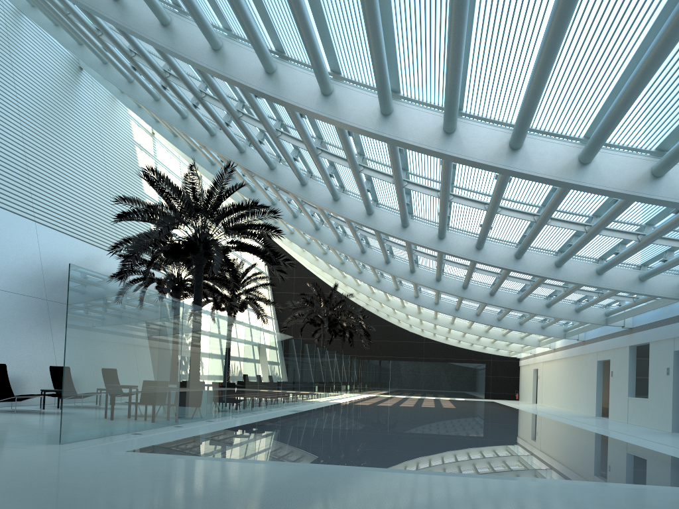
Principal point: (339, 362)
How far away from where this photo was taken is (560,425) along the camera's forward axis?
1762 cm

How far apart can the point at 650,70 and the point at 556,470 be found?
16.5 ft

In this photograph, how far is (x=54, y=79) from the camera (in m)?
20.9

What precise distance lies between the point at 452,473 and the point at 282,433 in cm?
504

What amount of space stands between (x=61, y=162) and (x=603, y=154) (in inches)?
736

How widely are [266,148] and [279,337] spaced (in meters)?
6.96

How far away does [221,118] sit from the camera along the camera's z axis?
44.1 ft

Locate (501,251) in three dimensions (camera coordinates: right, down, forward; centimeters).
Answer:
(395, -270, 1410)

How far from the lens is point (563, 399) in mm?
29204

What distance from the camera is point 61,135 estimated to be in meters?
20.7

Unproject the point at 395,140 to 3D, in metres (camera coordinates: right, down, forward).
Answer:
(0.82, -3.22, 8.42)

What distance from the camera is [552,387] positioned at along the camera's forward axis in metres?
31.9

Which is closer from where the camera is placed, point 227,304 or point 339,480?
point 339,480

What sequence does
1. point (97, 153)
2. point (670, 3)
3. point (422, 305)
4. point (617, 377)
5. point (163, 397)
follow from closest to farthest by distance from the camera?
point (670, 3)
point (163, 397)
point (617, 377)
point (97, 153)
point (422, 305)

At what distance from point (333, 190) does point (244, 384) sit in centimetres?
599

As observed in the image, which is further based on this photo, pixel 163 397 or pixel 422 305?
pixel 422 305

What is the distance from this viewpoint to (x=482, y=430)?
1463 centimetres

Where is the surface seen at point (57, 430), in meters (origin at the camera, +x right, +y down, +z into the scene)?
(-5.01, 1.21, 10.26)

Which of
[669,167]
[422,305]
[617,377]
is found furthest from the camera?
[422,305]

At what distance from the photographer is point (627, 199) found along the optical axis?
26.4ft

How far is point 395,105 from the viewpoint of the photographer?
27.5 ft

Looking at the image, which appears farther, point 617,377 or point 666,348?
point 617,377

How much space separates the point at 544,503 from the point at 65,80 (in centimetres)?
2342
